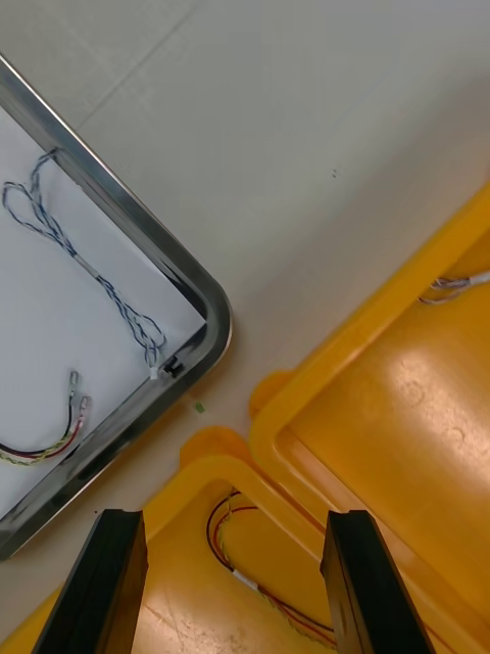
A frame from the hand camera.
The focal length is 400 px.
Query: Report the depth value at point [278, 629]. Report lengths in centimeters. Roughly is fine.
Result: Its depth is about 32 cm.
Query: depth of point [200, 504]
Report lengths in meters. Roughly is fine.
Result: About 0.30 m.
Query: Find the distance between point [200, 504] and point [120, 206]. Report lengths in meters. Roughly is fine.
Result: Just about 0.22 m.
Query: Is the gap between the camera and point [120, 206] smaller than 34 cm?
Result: yes
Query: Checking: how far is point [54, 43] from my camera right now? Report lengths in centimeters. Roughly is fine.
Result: About 26 cm from the camera.
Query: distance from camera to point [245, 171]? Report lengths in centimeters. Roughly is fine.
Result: Close to 28 cm.
